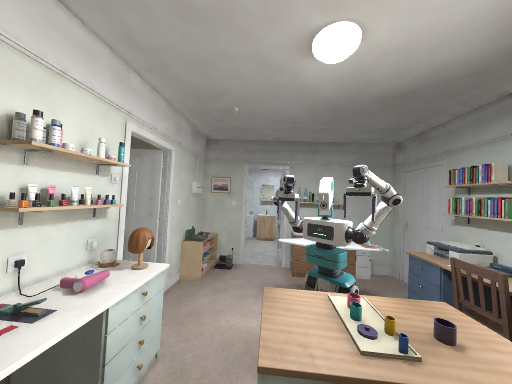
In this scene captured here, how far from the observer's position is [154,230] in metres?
2.634

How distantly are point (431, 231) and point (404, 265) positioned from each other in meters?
0.899

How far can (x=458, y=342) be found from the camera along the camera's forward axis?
0.753 meters

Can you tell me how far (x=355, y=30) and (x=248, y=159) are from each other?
9.384 feet

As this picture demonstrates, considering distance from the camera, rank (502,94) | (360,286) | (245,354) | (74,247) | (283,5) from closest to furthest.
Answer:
1. (283,5)
2. (74,247)
3. (245,354)
4. (502,94)
5. (360,286)

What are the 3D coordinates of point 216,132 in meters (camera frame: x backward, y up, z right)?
(-3.656, 1.142, -0.758)

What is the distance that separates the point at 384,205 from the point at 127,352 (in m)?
1.855

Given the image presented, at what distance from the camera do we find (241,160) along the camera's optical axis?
4.009 meters

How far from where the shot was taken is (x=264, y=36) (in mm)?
1436

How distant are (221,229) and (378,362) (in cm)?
355.5

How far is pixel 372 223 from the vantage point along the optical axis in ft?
3.909

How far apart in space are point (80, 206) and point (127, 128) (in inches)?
36.18

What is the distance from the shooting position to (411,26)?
1298mm

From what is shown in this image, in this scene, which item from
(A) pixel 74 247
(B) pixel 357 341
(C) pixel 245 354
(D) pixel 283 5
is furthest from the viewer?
(C) pixel 245 354

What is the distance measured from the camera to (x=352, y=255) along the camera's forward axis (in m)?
3.331

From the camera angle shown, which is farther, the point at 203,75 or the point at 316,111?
the point at 316,111

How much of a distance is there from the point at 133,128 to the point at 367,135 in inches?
141.31

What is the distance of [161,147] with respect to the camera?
2.525m

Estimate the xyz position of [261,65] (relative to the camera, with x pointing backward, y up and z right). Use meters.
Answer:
(-1.751, 1.163, 0.051)

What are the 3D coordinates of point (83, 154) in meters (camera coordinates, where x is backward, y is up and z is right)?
(-1.251, 0.246, -1.133)

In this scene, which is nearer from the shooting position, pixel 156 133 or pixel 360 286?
pixel 156 133

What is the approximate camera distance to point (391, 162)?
12.431 ft

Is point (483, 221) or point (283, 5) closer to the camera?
point (283, 5)
